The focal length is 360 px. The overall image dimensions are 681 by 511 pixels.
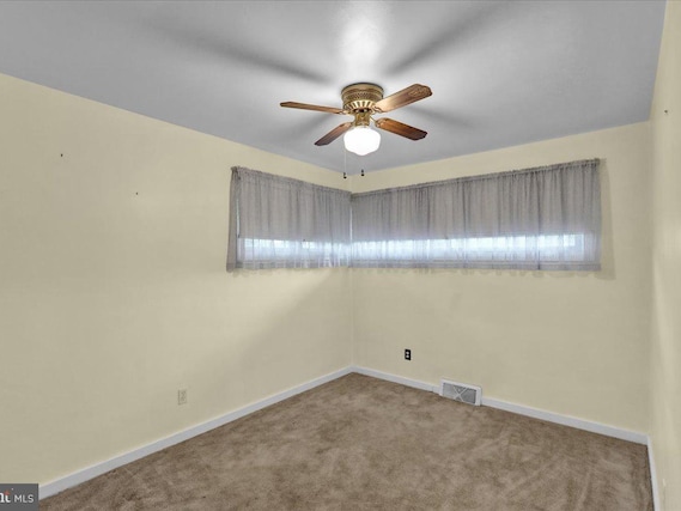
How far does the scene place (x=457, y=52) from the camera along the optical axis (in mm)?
1810

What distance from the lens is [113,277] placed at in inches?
97.7

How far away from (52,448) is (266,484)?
1334 millimetres

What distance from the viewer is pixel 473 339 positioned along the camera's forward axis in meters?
3.57

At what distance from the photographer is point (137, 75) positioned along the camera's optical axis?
81.9 inches

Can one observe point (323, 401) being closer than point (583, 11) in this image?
No

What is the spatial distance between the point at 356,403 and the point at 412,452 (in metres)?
0.96

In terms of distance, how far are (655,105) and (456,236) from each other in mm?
1791

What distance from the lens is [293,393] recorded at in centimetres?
375

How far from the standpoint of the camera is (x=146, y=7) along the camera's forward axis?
59.5 inches

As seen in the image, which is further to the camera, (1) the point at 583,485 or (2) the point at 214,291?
(2) the point at 214,291

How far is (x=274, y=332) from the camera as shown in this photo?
11.8 ft

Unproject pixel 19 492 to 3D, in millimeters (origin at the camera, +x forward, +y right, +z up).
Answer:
(2067, -1855, -1371)

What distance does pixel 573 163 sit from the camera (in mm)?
3000

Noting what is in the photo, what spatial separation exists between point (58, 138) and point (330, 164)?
2.45m

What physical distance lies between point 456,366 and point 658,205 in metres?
2.24

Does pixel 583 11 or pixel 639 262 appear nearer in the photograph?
pixel 583 11

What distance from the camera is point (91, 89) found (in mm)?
2227

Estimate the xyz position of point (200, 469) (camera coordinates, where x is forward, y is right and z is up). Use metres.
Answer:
(2.45, -0.96, -1.46)

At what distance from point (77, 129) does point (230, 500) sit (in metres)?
2.52

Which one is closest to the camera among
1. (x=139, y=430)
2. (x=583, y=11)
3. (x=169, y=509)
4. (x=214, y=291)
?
(x=583, y=11)

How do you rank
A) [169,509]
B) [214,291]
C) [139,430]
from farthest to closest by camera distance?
[214,291] > [139,430] > [169,509]

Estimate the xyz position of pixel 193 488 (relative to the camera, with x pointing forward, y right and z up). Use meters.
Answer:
(2.25, -0.92, -1.46)
